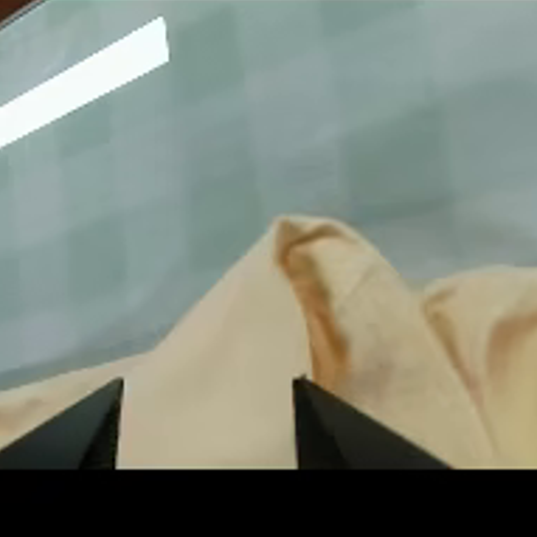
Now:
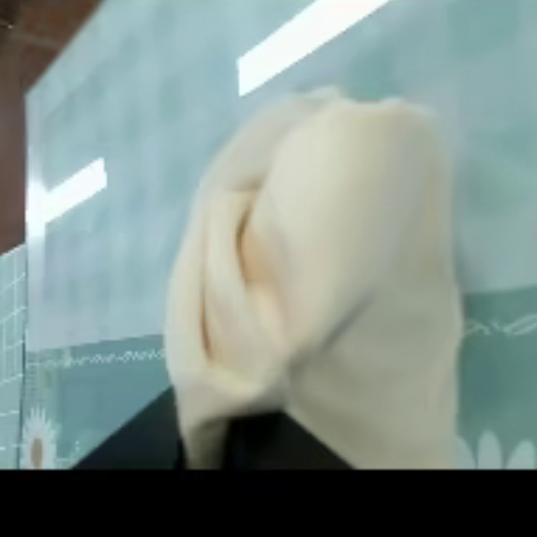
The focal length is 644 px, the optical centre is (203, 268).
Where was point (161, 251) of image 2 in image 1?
out of view
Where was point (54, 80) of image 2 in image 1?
out of view
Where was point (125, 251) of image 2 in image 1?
out of view
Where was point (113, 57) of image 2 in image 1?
out of view
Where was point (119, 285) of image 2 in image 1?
out of view
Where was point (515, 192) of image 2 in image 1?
out of view
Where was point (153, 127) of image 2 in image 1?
out of view
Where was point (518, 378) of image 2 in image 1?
out of view
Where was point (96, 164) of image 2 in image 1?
out of view
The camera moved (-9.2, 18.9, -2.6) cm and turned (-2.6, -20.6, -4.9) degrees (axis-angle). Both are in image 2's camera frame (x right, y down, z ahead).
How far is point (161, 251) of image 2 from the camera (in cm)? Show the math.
Same point in image 1: out of view, so can't triangulate
Depth ≈ 60.2 cm
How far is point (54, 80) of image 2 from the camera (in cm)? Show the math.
Same point in image 1: out of view, so can't triangulate
Depth ≈ 84.3 cm
